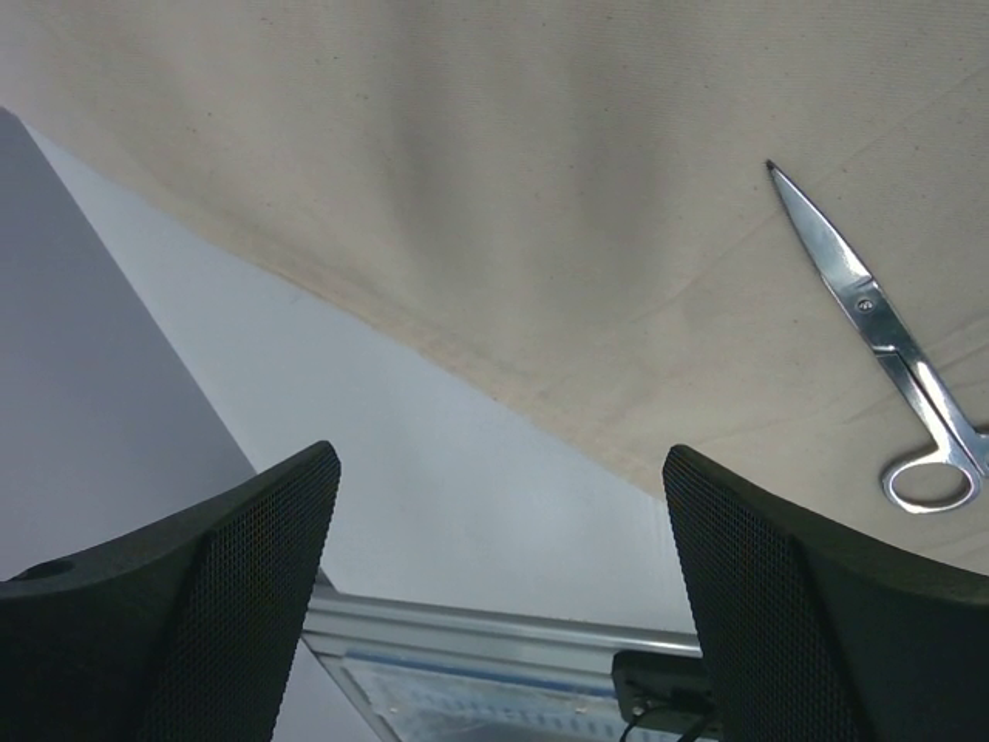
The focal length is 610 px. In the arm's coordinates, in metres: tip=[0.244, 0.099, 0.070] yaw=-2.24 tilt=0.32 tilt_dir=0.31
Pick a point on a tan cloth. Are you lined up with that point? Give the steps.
Tan cloth: at (523, 184)
Going straight down, the gripper lands at: (549, 332)
Offset right in the image ≈ -0.009 m
Offset up in the image ≈ 0.047 m
Image right, in the arm's axes = (cos(yaw), sin(yaw)) = (cos(-2.24), sin(-2.24)) = (-0.620, -0.784)
Image up, in the arm's axes = (-sin(yaw), cos(yaw)) = (0.784, -0.620)
Move = offset right × image right + offset up × image up = -0.009 × (-0.620, -0.784) + 0.047 × (0.784, -0.620) = (0.042, -0.022) m
New position = tip + move = (0.244, 0.099) + (0.042, -0.022) = (0.286, 0.077) m
Distance to move = √(0.042² + (-0.022)²) = 0.047 m
Lined up (within 0.02 m)? 0.047 ≥ 0.02, so no
